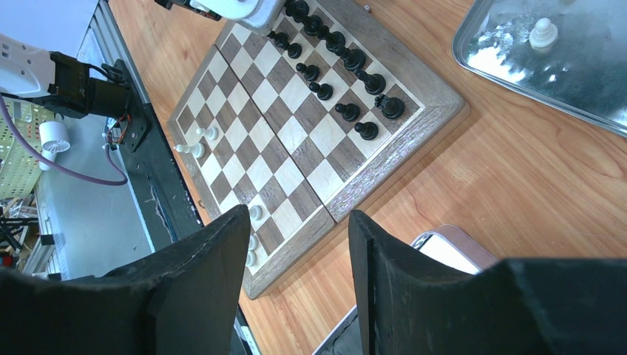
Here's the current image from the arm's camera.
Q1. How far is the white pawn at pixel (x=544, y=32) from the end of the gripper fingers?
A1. About 0.205 meters

